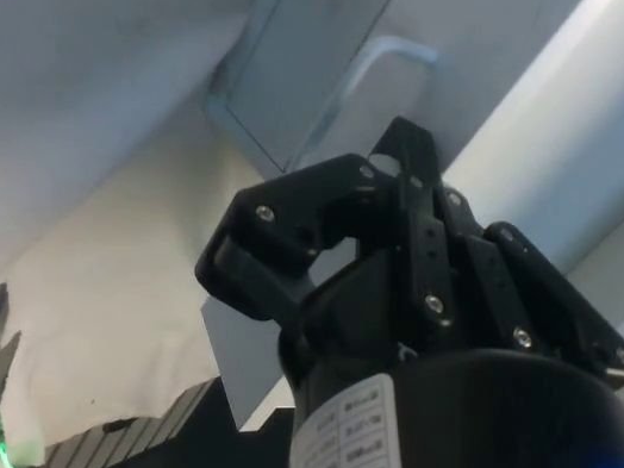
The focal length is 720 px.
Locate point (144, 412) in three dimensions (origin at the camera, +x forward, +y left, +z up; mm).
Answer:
(954, 222, -237)

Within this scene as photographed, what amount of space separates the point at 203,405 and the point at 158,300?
1.411 ft

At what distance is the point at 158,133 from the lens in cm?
56.4

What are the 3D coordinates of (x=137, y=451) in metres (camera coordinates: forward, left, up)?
(1.113, 0.270, -0.337)

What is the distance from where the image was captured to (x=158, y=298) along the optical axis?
76.9 centimetres

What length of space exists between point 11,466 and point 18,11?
498 mm

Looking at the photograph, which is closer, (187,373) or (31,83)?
(31,83)

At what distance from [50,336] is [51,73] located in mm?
314

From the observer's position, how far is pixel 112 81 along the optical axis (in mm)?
487

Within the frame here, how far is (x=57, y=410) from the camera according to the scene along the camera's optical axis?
0.815 meters

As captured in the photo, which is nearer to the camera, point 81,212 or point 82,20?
point 82,20

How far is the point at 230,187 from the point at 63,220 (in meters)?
0.168

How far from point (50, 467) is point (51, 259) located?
46.3cm

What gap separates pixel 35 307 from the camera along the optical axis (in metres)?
0.625

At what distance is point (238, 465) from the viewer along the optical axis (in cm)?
117.3

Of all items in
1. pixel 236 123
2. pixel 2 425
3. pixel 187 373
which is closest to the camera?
pixel 236 123

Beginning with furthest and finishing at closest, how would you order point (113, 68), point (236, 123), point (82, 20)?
point (236, 123) > point (113, 68) > point (82, 20)

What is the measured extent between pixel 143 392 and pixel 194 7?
57.1 cm

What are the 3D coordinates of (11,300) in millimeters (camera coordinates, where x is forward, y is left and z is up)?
(588, 244, -54)

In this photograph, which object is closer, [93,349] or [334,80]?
[334,80]

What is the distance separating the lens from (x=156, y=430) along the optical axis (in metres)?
1.098

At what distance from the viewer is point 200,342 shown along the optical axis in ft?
3.028

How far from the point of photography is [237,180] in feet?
2.247
